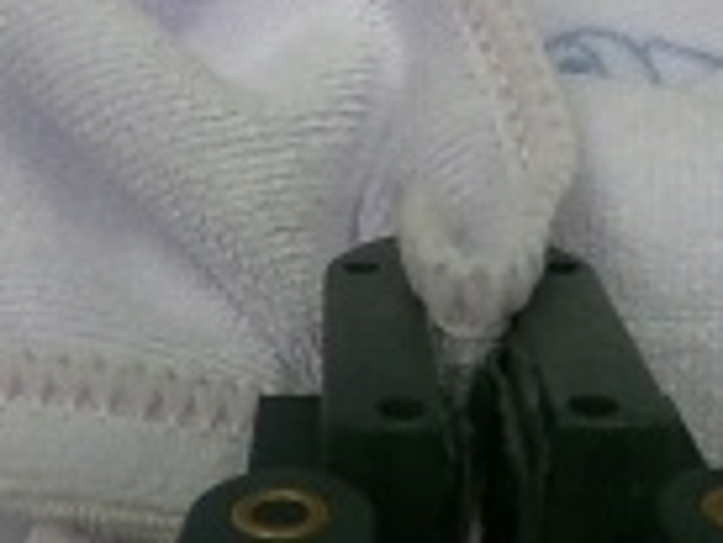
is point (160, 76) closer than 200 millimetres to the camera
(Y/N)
Y
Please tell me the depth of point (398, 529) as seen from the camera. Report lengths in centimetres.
8
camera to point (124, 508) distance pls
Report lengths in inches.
4
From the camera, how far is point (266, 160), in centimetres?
13
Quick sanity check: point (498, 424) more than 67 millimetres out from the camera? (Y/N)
Y
